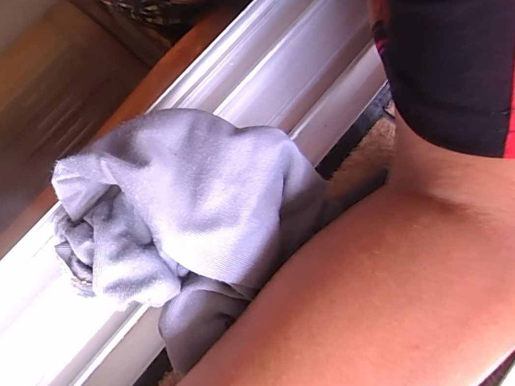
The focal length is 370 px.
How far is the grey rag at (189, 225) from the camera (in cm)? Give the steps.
Edge pixels: (270, 126), (109, 302)
Physical size ≈ 10.6 cm
Apparent size = sqrt((270 - 109)^2 + (302 - 126)^2) = 239 px
Distance = focal length * physical size / apparent size = 370 * 10.6 / 239 = 16.4 cm
